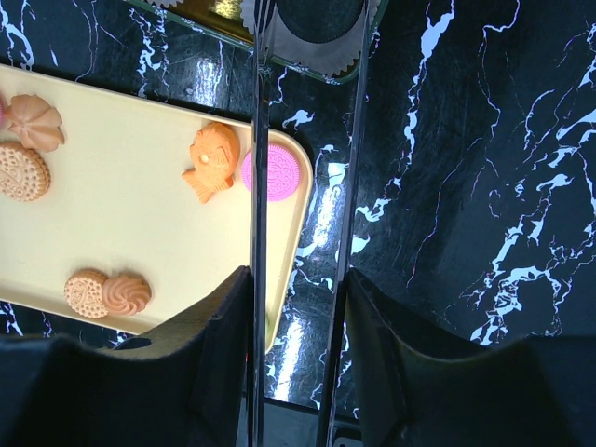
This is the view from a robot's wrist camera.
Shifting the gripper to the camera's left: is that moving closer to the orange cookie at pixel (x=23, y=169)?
yes
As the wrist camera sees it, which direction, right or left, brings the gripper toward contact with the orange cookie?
left
